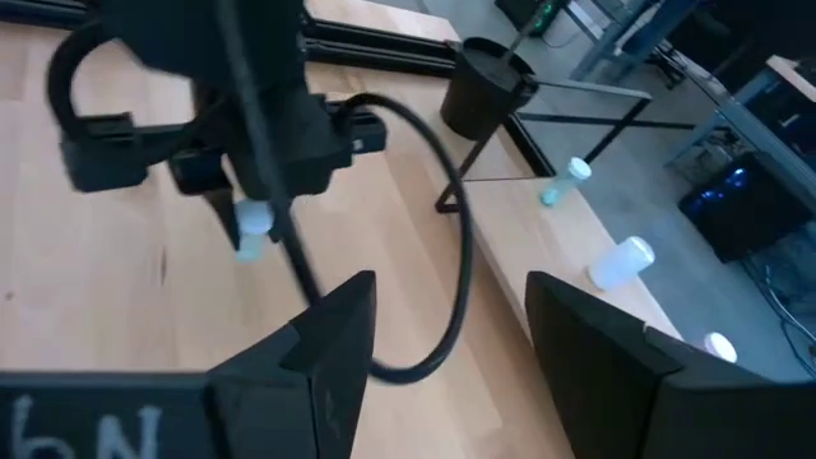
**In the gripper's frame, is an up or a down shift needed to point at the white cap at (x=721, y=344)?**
down

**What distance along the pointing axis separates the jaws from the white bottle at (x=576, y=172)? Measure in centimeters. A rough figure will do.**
~35 centimeters

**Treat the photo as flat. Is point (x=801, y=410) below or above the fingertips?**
below

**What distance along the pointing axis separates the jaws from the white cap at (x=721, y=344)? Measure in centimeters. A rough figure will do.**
~21 centimeters

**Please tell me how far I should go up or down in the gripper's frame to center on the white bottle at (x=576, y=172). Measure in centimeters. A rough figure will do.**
5 centimeters down

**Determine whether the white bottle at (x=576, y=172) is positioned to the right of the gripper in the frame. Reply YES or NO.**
YES

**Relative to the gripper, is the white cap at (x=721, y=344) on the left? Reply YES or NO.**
NO

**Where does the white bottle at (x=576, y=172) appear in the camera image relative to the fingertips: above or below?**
above

